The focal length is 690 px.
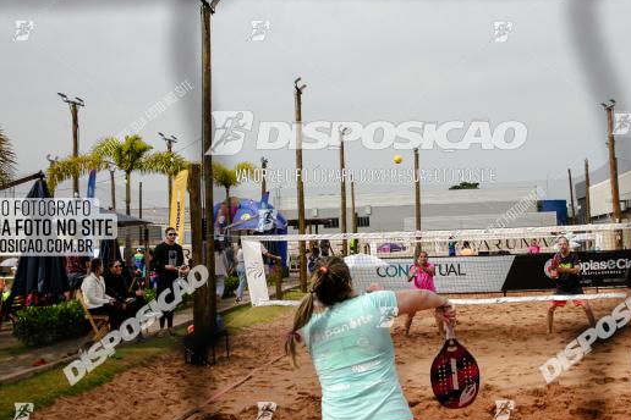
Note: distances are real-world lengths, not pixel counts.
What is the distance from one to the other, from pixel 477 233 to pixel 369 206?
52580mm

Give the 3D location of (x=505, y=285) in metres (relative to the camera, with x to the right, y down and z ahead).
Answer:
(3.97, 1.57, 14.18)

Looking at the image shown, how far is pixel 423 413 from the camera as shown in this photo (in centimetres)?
687

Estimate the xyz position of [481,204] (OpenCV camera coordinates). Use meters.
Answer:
(15.52, -0.51, 63.28)

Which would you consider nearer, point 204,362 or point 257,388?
point 257,388

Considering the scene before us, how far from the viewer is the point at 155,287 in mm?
12045

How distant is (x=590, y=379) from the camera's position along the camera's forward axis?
7866 mm

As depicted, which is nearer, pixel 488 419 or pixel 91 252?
pixel 488 419

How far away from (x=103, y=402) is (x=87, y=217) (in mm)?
5122

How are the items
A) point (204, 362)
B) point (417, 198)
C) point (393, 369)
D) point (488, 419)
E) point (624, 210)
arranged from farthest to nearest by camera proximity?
1. point (624, 210)
2. point (417, 198)
3. point (204, 362)
4. point (488, 419)
5. point (393, 369)

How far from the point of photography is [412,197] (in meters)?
65.9

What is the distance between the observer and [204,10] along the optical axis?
1041 cm

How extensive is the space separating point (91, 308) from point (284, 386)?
4.08m

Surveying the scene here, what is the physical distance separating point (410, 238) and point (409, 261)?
222 centimetres

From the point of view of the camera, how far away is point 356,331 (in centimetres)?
325

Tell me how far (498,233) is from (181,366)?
571 cm

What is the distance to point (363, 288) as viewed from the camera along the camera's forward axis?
1320 cm

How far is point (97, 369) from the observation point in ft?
32.5

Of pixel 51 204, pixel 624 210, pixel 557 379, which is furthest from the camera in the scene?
pixel 624 210

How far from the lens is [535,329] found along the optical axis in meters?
12.6

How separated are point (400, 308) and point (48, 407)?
595 centimetres

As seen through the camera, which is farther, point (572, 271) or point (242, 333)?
point (242, 333)

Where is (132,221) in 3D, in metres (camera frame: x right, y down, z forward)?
(-5.08, 0.29, 19.94)
